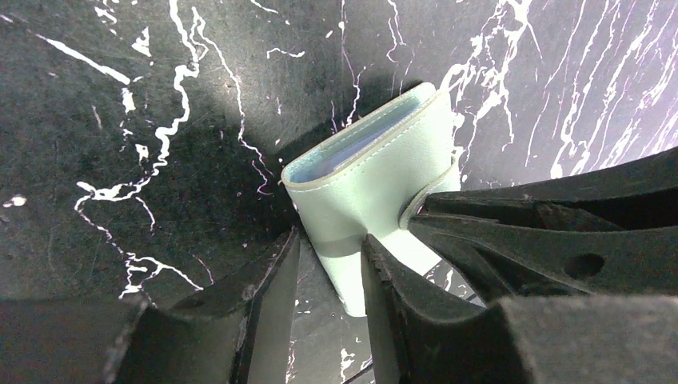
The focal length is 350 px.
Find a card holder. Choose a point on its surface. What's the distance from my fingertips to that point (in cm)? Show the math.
Where the fingertips would meet: pixel (327, 236), depth ≈ 14.9 cm
Card holder: pixel (376, 172), depth ≈ 13.1 cm
Forward = object depth - fingertip depth = 13.1 - 14.9 = -1.8 cm
Right of the fingertips ≈ 1.9 cm
Down from the fingertips ≈ -2.6 cm
Distance = √(forward² + right² + down²) = √((-1.8)² + 1.9² + (-2.6)²) = 3.7 cm
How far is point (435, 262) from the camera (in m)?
0.20
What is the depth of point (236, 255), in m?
0.14
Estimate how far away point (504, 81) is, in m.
0.18
